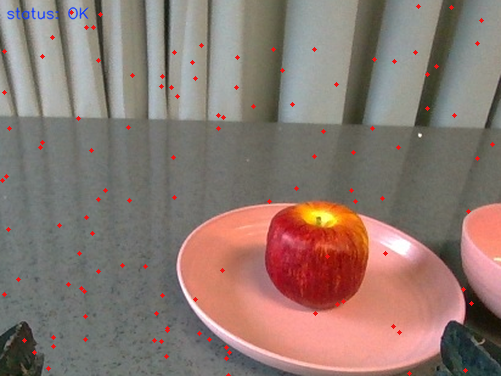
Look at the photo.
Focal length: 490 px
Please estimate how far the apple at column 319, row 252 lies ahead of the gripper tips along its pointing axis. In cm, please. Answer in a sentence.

Counting only the direction the gripper points, the apple at column 319, row 252 is ahead of the jaw tips by 17.5 centimetres.

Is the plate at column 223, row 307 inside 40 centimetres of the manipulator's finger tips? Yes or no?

yes

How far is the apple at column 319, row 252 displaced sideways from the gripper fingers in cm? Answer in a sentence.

The left-right offset of the apple at column 319, row 252 with respect to the end effector is 7.4 centimetres right.

